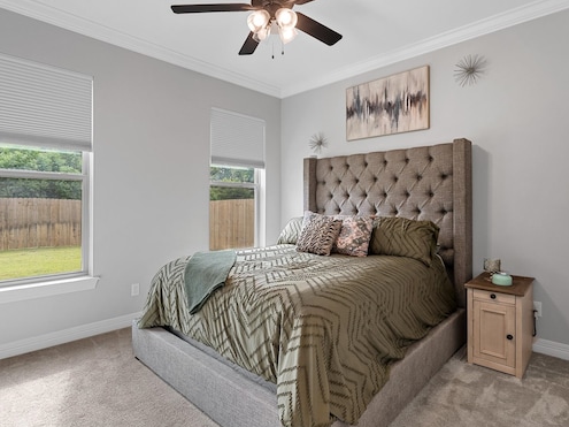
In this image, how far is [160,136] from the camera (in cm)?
325

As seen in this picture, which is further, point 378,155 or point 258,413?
point 378,155

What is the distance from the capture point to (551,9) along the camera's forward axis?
2.50 metres

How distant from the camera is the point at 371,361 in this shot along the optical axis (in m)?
1.62

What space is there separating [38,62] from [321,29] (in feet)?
7.14

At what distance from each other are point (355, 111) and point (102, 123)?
8.12ft

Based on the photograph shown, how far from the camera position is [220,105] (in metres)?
3.74

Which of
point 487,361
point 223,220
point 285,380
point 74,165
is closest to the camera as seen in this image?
point 285,380

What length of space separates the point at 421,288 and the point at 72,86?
312 cm

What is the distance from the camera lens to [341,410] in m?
1.41

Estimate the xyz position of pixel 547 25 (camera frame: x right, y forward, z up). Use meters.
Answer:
(1.96, 2.53, 1.40)

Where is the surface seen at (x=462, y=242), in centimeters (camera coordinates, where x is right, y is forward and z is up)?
(143, 275, -23)

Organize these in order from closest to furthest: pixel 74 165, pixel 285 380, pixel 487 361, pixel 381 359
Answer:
pixel 285 380
pixel 381 359
pixel 487 361
pixel 74 165

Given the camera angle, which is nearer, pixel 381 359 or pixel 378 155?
pixel 381 359

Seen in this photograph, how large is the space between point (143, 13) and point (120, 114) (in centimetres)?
87

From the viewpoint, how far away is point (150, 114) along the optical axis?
3.17 m

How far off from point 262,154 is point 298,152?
0.45 m

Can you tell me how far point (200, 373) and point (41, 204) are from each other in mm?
2001

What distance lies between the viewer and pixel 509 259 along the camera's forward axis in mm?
2719

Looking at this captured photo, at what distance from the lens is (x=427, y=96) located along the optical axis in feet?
10.2

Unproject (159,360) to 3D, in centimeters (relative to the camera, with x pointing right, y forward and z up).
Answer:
(-80, 215, -94)

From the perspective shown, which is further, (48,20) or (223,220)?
(223,220)

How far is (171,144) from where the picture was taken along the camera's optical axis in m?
3.34
